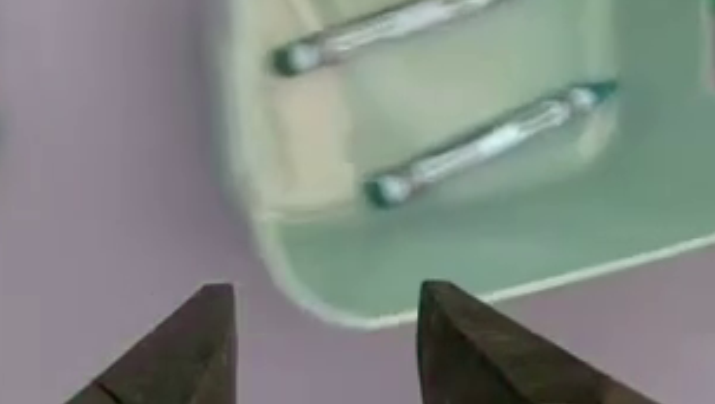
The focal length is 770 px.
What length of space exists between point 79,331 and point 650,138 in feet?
0.604

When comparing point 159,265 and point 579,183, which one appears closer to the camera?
point 159,265

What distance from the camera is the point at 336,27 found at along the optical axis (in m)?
0.219

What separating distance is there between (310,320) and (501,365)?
0.156m

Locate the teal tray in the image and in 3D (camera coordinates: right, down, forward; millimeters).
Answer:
[527,277], at (41, 19, 197)

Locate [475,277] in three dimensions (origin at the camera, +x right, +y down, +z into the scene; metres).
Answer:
(0.029, 0.019, 0.199)

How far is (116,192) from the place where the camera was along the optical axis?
0.202 m

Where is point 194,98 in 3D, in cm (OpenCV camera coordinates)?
(-4.5, -2.9, 20.7)

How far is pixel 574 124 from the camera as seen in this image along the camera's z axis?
26.1 cm

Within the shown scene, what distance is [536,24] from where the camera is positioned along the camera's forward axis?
0.249 meters

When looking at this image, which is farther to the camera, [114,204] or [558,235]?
[558,235]

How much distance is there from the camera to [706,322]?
1.025 feet

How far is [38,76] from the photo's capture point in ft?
0.616

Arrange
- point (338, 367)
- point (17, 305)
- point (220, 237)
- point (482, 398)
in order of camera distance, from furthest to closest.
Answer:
point (338, 367), point (220, 237), point (17, 305), point (482, 398)

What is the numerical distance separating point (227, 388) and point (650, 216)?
6.97 inches

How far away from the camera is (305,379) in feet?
0.781

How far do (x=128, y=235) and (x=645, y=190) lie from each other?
6.09 inches

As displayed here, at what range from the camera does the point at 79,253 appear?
0.657ft
